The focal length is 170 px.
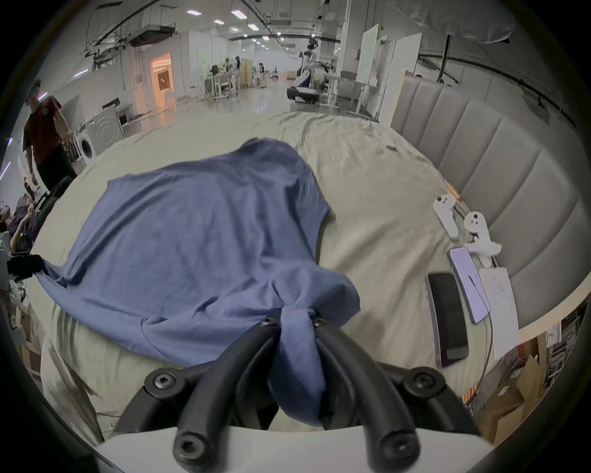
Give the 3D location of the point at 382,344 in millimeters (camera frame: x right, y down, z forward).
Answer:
(113, 139, 182)

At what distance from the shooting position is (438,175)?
0.474 m

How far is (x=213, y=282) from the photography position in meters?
0.217

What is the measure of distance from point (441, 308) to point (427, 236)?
0.157 meters

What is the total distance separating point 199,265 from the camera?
0.230 meters

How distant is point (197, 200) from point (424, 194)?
560mm

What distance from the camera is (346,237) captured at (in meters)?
0.282

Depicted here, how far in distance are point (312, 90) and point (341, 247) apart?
4129 millimetres

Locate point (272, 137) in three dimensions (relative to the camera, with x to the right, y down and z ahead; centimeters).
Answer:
(-7.6, -32.9, 51.8)

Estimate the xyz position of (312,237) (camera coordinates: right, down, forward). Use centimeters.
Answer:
(2.7, 0.1, 27.2)

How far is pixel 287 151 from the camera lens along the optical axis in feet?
1.329

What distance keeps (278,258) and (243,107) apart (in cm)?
392.7

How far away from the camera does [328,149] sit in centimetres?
48.1

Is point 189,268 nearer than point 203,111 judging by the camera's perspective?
Yes

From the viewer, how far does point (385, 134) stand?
26.07 inches

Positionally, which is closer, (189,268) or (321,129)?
(189,268)

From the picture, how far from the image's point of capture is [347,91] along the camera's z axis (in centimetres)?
370.4

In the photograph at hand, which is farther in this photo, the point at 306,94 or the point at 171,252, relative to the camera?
the point at 306,94

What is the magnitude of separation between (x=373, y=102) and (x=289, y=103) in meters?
1.788

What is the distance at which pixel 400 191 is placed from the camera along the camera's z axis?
0.382 metres

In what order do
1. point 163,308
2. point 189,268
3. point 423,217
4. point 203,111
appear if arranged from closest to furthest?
point 163,308, point 189,268, point 423,217, point 203,111

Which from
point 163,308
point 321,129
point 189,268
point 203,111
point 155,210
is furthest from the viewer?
point 203,111

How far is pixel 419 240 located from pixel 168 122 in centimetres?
466.1
